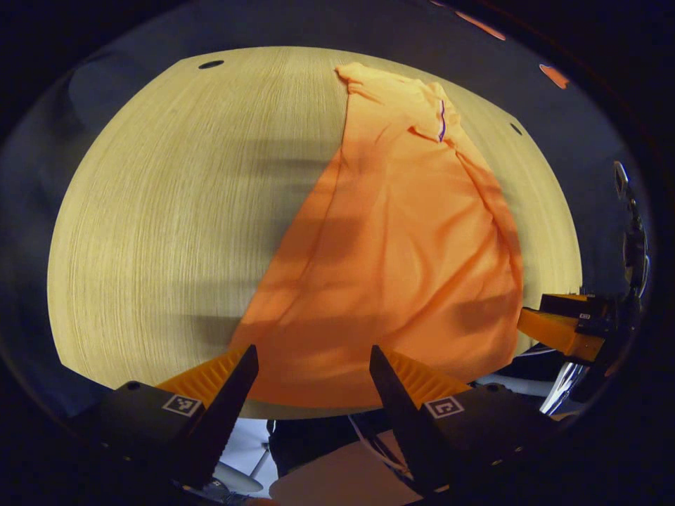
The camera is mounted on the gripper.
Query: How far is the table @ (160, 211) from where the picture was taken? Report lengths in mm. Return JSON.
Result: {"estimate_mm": 165}
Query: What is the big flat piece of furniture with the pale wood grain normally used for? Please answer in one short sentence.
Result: It is normally used as a surface to put things on or work at.
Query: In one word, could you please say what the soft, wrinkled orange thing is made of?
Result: Fabric
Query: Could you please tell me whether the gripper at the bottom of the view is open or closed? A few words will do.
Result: It is open
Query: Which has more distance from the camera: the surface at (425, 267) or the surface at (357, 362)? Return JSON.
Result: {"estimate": "surface at (425, 267)"}
